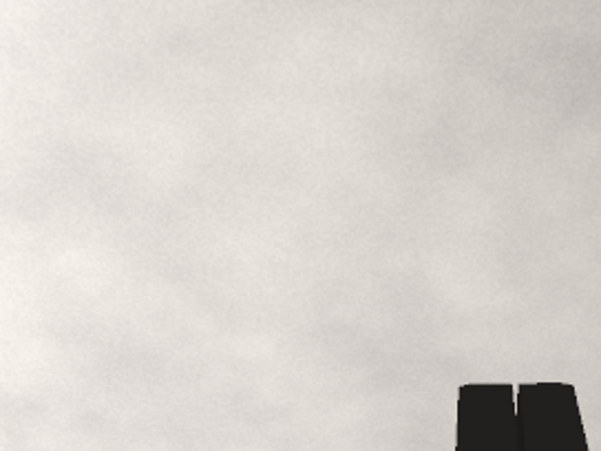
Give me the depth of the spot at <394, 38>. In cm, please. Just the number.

18.5

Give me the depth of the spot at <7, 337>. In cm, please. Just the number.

24.4

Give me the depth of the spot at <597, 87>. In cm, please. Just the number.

18.8

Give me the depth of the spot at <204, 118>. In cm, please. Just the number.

20.0

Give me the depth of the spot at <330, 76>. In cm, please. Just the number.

19.2

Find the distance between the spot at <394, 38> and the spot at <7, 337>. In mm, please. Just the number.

116

